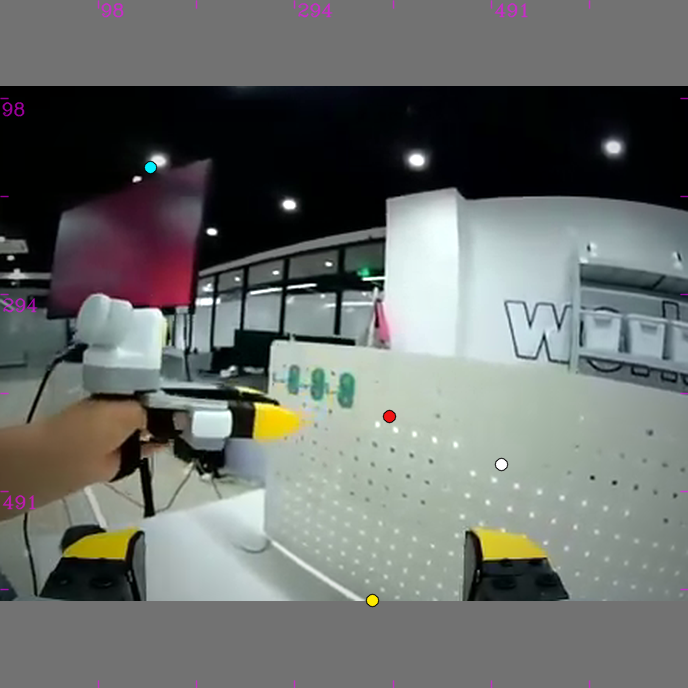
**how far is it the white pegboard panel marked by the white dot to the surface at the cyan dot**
About 383.6 centimeters

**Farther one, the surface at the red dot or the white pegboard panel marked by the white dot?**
The surface at the red dot

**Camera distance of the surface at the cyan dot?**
About 270.5 centimeters

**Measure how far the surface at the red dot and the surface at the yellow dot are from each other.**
About 27.5 centimeters

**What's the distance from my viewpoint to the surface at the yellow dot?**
About 36.2 centimeters

